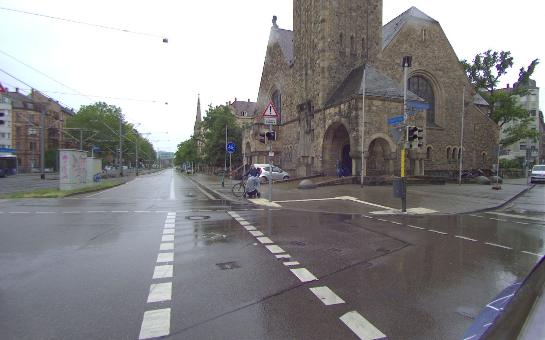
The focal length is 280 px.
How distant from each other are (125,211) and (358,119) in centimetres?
1756

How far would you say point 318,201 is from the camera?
13.2 m

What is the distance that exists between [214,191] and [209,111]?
3735cm

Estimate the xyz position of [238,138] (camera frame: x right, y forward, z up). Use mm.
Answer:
(-5576, 50913, 5008)

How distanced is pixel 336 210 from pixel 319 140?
1709cm

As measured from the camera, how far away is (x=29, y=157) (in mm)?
71510

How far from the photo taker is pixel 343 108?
23.4 metres

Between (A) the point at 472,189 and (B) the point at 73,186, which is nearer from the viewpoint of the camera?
(B) the point at 73,186

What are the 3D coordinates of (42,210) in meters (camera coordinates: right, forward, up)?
(-7.19, 8.95, -1.35)

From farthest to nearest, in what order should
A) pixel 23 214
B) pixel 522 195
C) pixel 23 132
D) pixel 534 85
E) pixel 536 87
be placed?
pixel 23 132, pixel 534 85, pixel 536 87, pixel 522 195, pixel 23 214

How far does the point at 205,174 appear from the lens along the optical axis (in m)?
58.2

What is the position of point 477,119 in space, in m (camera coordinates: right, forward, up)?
(27.69, 37.40, 6.05)

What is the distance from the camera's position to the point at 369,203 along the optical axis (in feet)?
41.8

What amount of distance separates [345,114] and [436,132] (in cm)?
1719

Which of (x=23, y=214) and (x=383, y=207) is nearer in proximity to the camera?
(x=23, y=214)

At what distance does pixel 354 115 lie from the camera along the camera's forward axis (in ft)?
72.0

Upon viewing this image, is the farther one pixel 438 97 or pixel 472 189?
pixel 438 97

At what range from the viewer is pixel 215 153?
48.7 meters

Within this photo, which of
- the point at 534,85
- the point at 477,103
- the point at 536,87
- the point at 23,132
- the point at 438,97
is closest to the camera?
the point at 438,97

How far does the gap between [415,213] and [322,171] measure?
16209 mm

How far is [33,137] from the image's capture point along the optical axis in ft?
196

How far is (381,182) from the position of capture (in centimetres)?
2021

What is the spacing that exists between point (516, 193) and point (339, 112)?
12.9m
